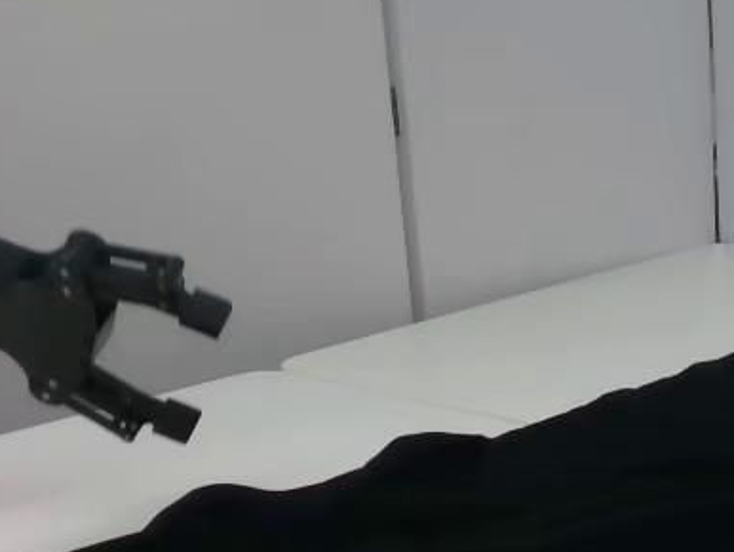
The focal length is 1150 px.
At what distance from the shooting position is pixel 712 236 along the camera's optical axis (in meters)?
1.263

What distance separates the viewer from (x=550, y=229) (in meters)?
1.137

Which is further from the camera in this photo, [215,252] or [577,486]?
[215,252]

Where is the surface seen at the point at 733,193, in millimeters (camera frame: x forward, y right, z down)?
(1238, 394, -89)

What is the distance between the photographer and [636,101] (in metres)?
1.177

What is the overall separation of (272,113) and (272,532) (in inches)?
19.06

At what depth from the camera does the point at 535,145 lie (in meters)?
1.113

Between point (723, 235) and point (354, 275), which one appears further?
point (723, 235)

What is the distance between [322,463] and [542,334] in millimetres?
329

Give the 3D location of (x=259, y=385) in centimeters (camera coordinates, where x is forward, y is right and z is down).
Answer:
(87.2, -8.1, 8.3)

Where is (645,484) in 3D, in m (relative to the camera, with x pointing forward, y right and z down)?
(0.569, 0.139, 0.104)

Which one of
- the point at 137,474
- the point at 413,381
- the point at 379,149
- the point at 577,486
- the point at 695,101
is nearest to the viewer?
the point at 577,486

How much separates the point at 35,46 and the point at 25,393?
253 mm

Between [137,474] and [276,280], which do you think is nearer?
[137,474]

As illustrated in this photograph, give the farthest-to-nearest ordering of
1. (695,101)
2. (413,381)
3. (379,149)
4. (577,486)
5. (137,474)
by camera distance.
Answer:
1. (695,101)
2. (379,149)
3. (413,381)
4. (137,474)
5. (577,486)

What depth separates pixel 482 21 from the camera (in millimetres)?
1062

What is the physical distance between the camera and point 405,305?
105.2 centimetres

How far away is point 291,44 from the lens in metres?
0.958

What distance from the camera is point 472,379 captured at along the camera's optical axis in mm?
815

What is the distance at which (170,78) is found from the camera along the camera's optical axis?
35.62 inches

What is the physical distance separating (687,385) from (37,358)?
0.427 meters

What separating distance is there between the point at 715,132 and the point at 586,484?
0.755m

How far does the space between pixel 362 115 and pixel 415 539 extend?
1.783ft
